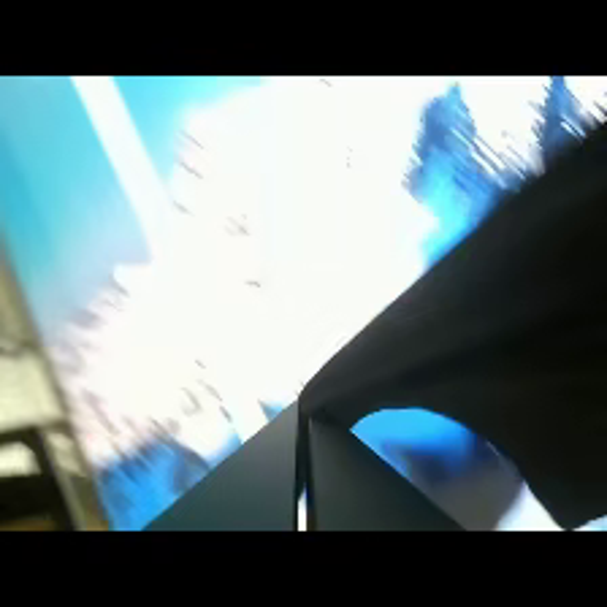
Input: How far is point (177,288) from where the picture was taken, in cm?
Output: about 47.8cm
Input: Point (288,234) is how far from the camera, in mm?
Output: about 407mm
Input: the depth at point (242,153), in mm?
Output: about 427mm
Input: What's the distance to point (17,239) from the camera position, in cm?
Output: about 62.2cm
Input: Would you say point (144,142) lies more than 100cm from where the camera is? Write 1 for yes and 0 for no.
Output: 0
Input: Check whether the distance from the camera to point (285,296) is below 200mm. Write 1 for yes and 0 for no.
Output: 0
